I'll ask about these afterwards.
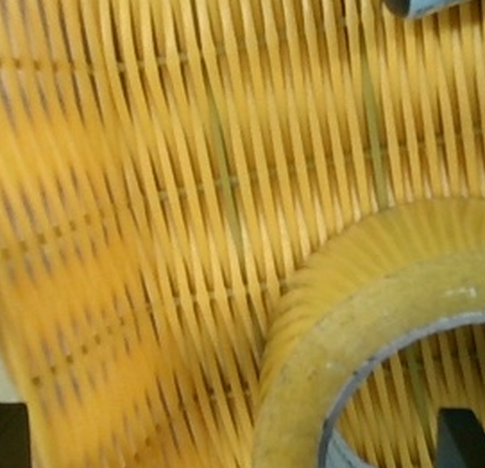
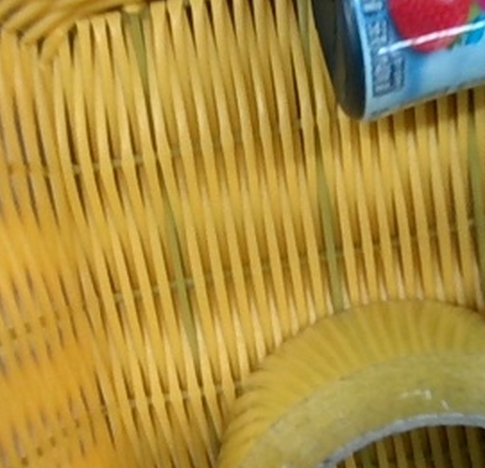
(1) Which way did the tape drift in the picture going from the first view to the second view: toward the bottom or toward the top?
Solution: toward the bottom
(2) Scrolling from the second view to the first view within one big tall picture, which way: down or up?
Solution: down
